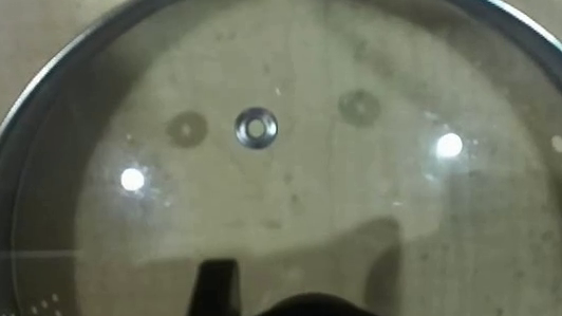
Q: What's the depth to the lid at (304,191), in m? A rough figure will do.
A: around 0.25 m
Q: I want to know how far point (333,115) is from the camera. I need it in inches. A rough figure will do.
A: around 10 in
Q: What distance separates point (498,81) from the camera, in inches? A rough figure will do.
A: around 9 in
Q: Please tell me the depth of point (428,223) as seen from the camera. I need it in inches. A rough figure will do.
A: around 10 in
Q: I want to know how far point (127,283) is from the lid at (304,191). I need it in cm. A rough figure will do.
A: around 7 cm
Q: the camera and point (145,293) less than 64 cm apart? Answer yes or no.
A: yes
